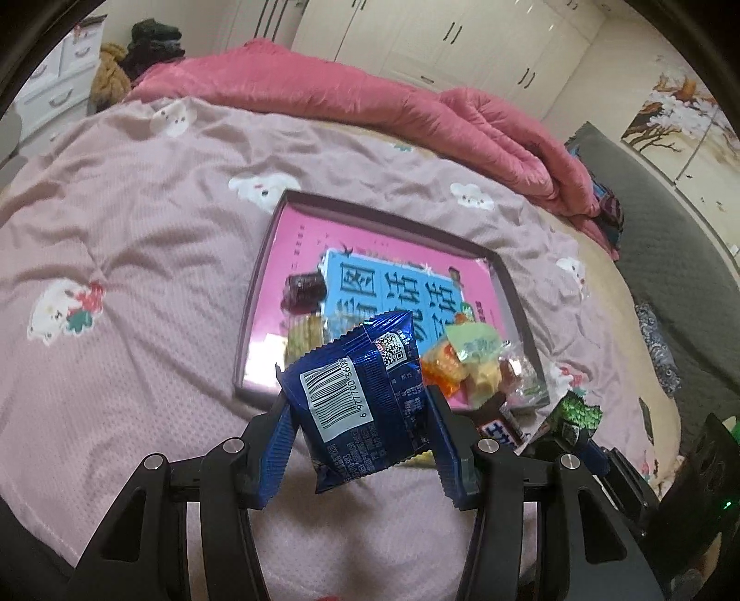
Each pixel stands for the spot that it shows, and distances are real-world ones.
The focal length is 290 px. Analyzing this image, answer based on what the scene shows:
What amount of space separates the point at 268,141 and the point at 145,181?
0.620 feet

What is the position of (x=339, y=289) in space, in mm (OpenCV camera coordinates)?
(-24, -27, 273)

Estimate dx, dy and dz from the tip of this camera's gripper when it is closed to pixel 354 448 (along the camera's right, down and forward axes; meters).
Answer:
(-0.004, 0.017, -0.027)

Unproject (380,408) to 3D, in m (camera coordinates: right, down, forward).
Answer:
(0.006, 0.035, 0.105)

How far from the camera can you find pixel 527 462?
68 mm

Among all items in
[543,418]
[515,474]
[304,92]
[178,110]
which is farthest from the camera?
[304,92]

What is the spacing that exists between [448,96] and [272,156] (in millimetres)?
815

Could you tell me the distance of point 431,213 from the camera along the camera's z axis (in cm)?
39.5

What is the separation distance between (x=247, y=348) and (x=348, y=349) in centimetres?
12.6

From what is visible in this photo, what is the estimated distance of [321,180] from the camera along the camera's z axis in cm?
35.4

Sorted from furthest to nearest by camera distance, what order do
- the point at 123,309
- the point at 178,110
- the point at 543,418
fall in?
the point at 178,110 > the point at 543,418 > the point at 123,309

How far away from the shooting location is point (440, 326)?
0.960 feet

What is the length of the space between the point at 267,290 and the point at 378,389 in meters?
0.171

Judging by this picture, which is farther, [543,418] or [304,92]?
[304,92]

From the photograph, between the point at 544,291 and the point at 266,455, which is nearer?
the point at 266,455

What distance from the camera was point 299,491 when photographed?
0.542 feet

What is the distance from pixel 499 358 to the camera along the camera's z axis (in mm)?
261

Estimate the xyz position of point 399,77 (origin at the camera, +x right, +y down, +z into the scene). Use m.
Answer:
(0.298, -2.041, 1.793)

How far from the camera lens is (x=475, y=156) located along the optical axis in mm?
655

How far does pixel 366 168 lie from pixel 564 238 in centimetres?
52.7

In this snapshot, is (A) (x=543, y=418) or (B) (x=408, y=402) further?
(A) (x=543, y=418)

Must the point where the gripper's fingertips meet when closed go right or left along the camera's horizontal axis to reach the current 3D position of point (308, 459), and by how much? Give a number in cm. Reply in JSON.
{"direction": "left", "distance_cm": 3.9}

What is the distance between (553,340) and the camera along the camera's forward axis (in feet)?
1.205

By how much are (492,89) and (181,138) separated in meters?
2.728

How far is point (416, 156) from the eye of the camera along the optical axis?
487 mm

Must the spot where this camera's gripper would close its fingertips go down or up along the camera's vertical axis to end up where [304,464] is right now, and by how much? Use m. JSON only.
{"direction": "down", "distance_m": 0.068}

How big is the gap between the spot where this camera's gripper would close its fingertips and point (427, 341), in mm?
157
